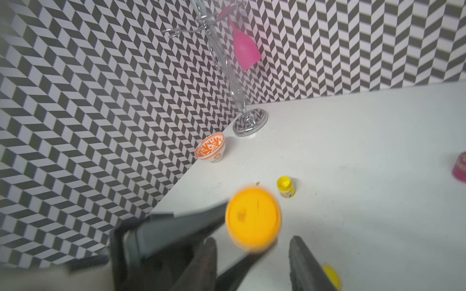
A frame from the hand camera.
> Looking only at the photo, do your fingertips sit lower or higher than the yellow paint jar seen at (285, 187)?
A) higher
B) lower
B) lower
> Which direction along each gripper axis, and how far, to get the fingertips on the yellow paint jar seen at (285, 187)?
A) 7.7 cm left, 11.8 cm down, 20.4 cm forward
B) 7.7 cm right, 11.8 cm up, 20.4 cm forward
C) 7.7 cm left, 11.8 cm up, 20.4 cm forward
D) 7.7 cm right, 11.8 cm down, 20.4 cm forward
D) 7.7 cm right, 11.8 cm down, 20.4 cm forward
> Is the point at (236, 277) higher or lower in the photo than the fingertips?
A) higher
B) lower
B) lower
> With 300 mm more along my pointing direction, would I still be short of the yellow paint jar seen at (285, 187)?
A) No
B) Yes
A) No
